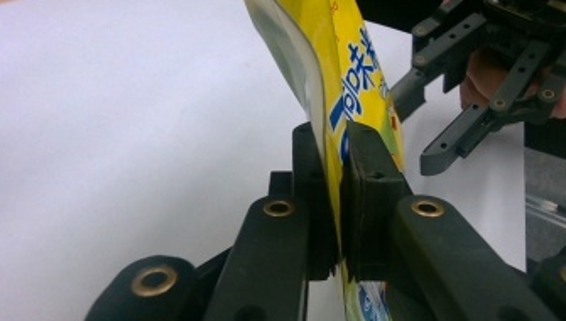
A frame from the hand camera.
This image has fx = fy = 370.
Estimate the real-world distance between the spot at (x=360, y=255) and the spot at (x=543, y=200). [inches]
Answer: 67.8 inches.
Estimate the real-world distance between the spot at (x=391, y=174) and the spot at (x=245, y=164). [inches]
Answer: 7.0 inches.
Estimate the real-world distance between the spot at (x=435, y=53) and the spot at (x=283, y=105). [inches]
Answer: 5.4 inches.
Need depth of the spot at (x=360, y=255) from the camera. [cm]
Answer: 8.4 centimetres.
